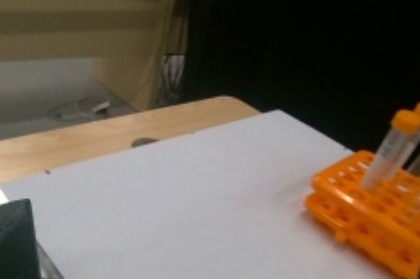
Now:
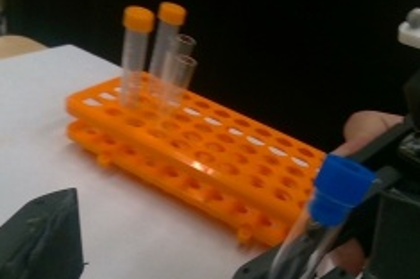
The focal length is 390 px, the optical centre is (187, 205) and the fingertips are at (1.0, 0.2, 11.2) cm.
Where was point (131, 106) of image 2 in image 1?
[373, 190]
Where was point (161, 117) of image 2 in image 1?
[406, 207]
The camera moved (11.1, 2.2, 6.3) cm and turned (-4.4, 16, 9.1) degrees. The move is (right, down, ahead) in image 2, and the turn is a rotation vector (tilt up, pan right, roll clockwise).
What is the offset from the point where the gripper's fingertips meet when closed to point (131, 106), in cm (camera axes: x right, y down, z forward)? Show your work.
In image 1: (373, 190)
Lens distortion: small
With the camera's turn undone = (373, 190) rotated by (4.4, -16, -9.1) degrees = (247, 143)
Parallax in x = 247 − 131 = 116 px
Pixels from centre = 247 − 187 = 60 px
Depth = (focal length × move right − pixels from centre × move ahead) / parallax = (390 × 11.1 − 60 × 6.3) / 116 = (4329 − 378) / 116 = 3951 / 116 = 34.1 cm
Right of the camera = (x − centre x) × depth / focal length = (131 − 187) × 34.1 / 390 = -4.9 cm
Down from the camera = (y − centre y) × depth / focal length = (106 − 205) × 34.1 / 390 = -8.7 cm
Offset = (right, down, depth) − fingertips = (-4.9, -8.7, 34.1) − (1.0, 0.2, 11.2) = (-5.9, -8.9, 22.9) cm
Would closing now pinch that exact spot? no
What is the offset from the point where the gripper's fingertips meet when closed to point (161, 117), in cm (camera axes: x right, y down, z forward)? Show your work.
In image 1: (406, 207)
Lens distortion: small
With the camera's turn undone = (406, 207) rotated by (4.4, -16, -9.1) degrees = (276, 155)
Parallax in x = 276 − 161 = 115 px
Pixels from centre = 276 − 187 = 89 px
Depth = (focal length × move right − pixels from centre × move ahead) / parallax = (390 × 11.1 − 89 × 6.3) / 115 = (4329 − 560.7) / 115 = 3768.3 / 115 = 32.8 cm
Right of the camera = (x − centre x) × depth / focal length = (161 − 187) × 32.8 / 390 = -2.2 cm
Down from the camera = (y − centre y) × depth / focal length = (117 − 205) × 32.8 / 390 = -7.4 cm
Offset = (right, down, depth) − fingertips = (-2.2, -7.4, 32.8) − (1.0, 0.2, 11.2) = (-3.2, -7.6, 21.6) cm
Would closing now pinch that exact spot? no
